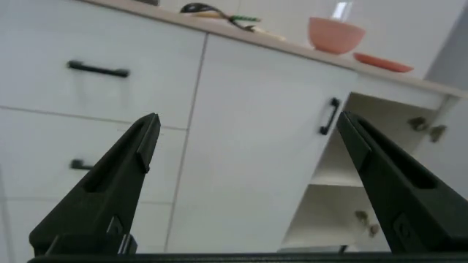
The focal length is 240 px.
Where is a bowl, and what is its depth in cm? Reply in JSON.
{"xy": [335, 36], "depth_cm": 59.0}
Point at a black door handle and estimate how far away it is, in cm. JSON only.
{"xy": [77, 164], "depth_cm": 52.9}
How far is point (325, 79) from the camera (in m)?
0.590
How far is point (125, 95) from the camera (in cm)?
50.3
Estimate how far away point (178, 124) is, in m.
0.554
